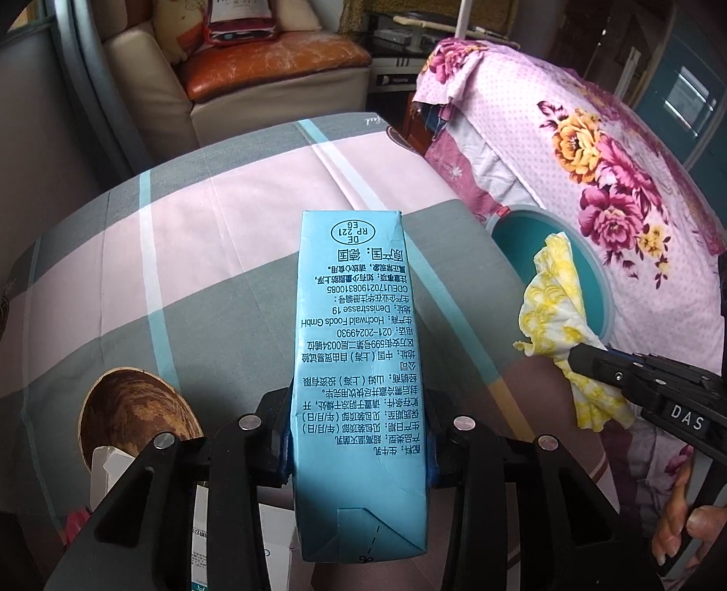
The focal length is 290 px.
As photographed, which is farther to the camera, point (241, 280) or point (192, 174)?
point (192, 174)

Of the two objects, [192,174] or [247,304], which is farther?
[192,174]

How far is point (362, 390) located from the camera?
7.9 cm

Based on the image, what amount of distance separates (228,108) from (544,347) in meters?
0.97

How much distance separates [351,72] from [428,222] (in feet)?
2.91

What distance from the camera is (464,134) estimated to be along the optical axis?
1.834ft

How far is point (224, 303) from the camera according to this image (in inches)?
7.72

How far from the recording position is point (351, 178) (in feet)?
0.87

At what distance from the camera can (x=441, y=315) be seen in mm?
209

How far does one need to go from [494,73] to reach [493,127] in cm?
11.9

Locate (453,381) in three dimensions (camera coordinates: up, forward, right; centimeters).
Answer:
(-5.9, 18.7, 6.3)

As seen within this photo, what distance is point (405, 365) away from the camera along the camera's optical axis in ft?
0.27

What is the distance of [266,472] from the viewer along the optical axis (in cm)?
6.2

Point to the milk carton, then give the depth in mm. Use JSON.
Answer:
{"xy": [358, 368], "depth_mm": 81}

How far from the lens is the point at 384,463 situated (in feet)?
0.23

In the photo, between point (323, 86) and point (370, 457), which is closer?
point (370, 457)

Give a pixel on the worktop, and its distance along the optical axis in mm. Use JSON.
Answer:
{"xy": [198, 255], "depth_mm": 212}

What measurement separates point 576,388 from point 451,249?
152mm

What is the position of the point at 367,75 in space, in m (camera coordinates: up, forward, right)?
(0.802, 0.834, 0.022)
